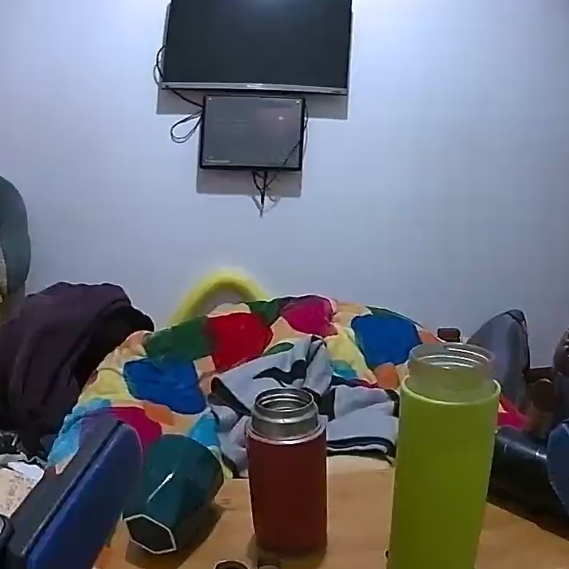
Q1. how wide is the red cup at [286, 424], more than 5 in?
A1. no

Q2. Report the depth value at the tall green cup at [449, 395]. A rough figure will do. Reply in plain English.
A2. It's about 11 in away.

